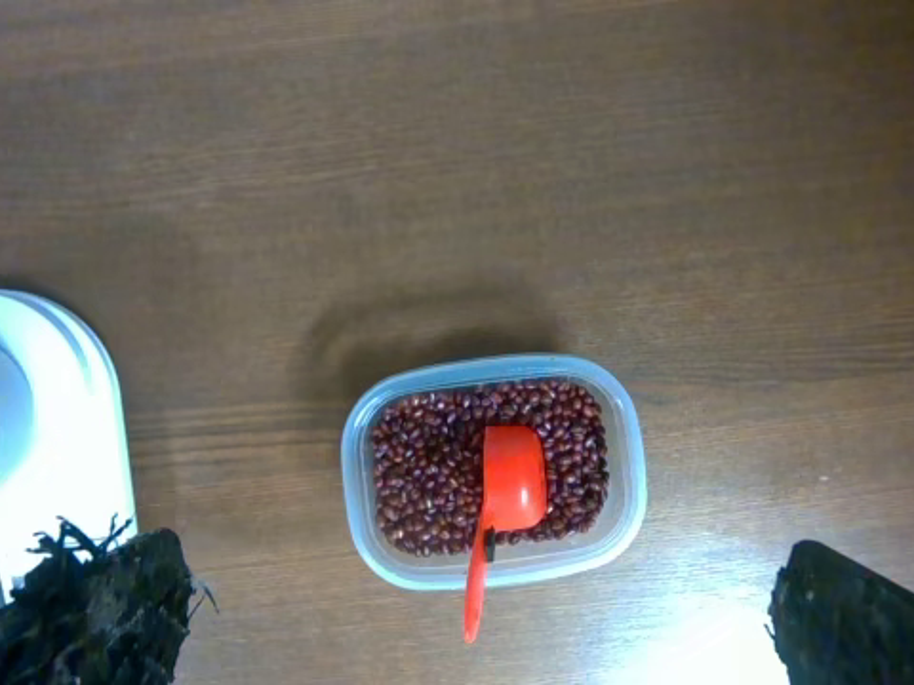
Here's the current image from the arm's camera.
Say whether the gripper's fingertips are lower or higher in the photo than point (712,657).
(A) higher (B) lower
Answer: A
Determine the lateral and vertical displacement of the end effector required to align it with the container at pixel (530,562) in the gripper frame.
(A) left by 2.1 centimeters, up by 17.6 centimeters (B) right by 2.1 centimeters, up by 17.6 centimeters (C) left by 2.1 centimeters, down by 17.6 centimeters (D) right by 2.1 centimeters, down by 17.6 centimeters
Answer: D
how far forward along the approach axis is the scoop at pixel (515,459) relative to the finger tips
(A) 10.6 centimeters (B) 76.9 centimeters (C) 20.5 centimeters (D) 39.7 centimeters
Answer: C
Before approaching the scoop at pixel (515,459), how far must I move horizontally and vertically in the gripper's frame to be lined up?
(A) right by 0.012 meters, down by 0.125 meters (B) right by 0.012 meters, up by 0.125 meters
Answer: A
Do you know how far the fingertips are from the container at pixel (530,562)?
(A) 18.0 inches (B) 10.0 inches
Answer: B
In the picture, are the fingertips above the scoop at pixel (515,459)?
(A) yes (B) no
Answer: B
